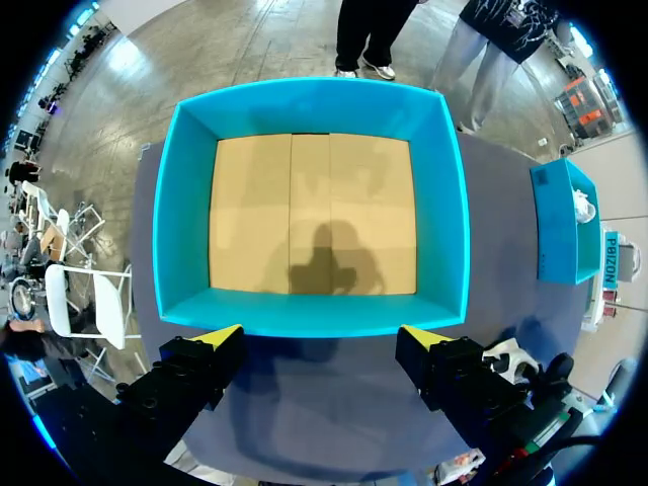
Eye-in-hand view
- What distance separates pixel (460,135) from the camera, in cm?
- 34.7 cm
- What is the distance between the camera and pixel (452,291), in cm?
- 22.8 cm
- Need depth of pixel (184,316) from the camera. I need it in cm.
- 20.6 cm
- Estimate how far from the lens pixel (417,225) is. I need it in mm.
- 333 mm
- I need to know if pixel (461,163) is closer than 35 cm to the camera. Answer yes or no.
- yes
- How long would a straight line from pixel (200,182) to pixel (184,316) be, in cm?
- 21.1 cm
